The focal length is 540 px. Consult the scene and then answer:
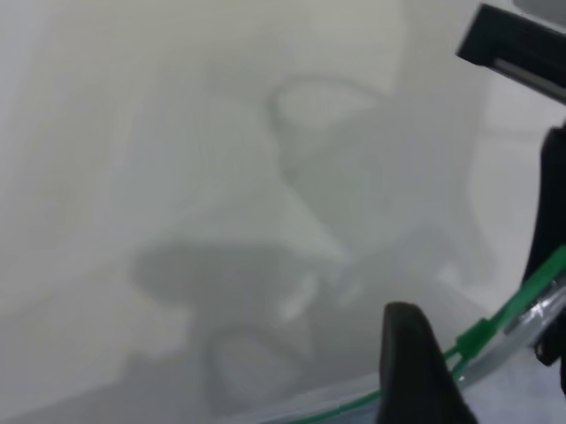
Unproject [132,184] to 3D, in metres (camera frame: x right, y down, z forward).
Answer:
(-0.093, -0.020, 0.323)

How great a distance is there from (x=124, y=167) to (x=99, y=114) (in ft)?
0.120

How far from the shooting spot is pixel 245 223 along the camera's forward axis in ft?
1.063

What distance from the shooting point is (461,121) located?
14.17 inches

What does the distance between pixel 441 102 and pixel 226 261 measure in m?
0.177

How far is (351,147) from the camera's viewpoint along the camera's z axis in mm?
345

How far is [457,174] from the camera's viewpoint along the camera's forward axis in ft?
1.154

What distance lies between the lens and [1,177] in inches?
12.28

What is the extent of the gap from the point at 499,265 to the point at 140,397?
0.228m

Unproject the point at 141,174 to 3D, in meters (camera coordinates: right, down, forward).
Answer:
(-0.088, -0.026, 0.325)

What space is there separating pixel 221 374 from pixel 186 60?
0.194 metres

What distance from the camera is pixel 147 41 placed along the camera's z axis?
13.52 inches

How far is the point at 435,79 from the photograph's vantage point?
0.364m

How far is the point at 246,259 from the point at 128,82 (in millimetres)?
132

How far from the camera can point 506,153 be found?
1.179 feet

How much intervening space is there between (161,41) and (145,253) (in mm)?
136

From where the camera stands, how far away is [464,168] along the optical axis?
353 millimetres

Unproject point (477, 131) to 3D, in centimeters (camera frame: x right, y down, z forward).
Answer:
(12.4, -5.8, 36.0)
